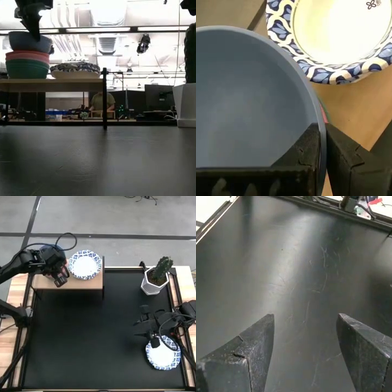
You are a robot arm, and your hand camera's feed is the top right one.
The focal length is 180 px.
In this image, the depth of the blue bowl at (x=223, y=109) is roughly 154 mm.
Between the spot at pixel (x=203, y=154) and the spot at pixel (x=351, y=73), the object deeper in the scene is the spot at pixel (x=351, y=73).
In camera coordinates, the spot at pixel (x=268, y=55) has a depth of 120 mm.
